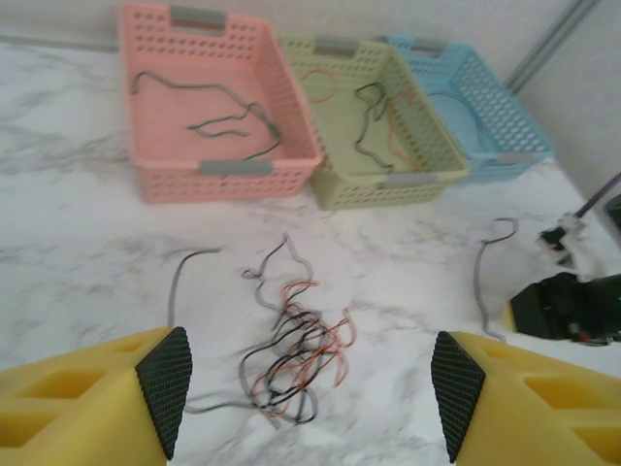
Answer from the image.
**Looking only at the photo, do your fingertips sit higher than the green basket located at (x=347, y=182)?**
no

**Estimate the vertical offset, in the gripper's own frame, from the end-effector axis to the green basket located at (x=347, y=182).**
down: 3.6 inches

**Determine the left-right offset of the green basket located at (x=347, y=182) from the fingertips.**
right: 1.5 inches

